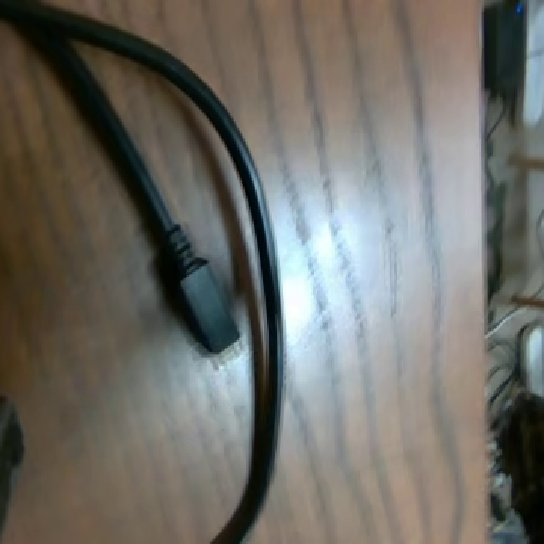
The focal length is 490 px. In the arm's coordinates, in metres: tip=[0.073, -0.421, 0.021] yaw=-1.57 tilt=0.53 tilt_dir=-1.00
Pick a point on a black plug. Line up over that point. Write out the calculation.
Black plug: at (203, 302)
Going straight down, the gripper lands at: (201, 395)
Offset right in the picture ~ -0.001 m
Offset up in the picture ~ 0.024 m
Picture right, in the arm's axes = (cos(yaw), sin(yaw)) = (cos(-1.57), sin(-1.57)) = (0.001, -1.000)
Picture up, in the arm's axes = (-sin(yaw), cos(yaw)) = (1.000, 0.001)
Move = offset right * picture right + offset up * picture up = -0.001 * (0.001, -1.000) + 0.024 * (1.000, 0.001) = (0.024, 0.001) m
Target = tip + move = (0.073, -0.421) + (0.024, 0.001) = (0.097, -0.420) m
Length of the move = sqrt(0.024**2 + 0.001**2) = 0.024 m
Lined up to begin with (within 0.02 m)? 0.024 >= 0.02, so no
